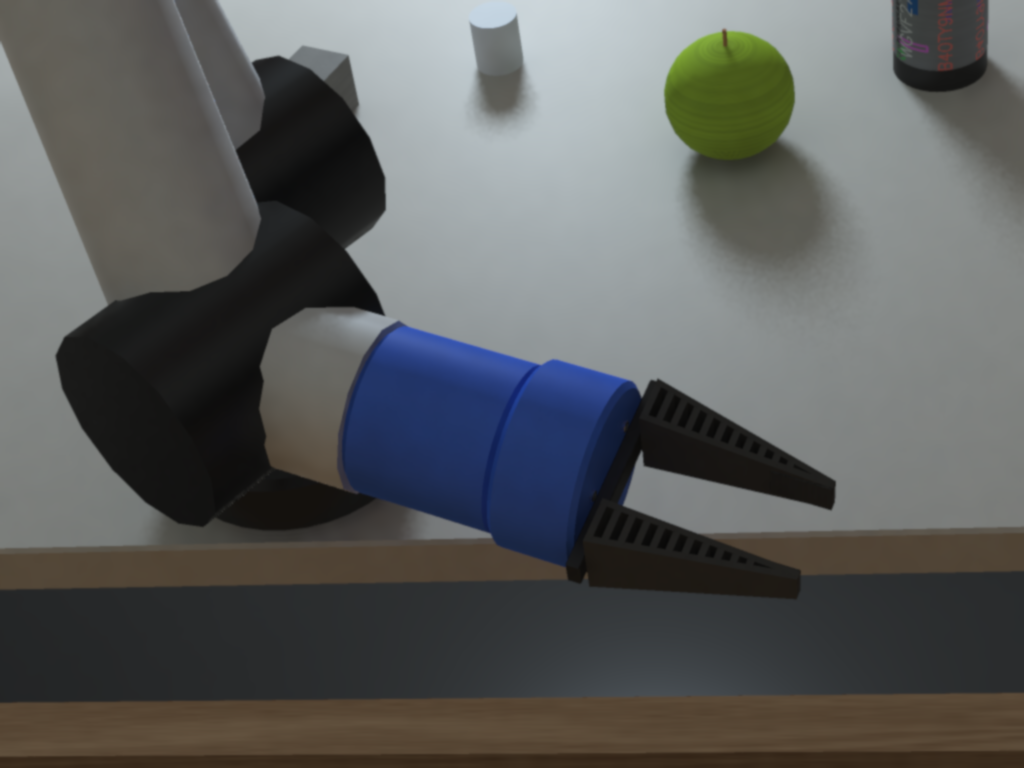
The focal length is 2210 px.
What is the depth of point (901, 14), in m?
1.254
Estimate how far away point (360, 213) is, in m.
1.016
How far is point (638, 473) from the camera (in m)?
1.076
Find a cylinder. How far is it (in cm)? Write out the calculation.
Position in the image: (496, 38)
Opposite edges: (473, 42), (519, 35)
Size in the image = √((519 − 473)² + (42 − 35)²) = 47 px
Real size ≈ 2.8 cm
Distance from the camera = focal length × real size / size in the image = 2210 × 2.8 / 47 = 131.7 cm
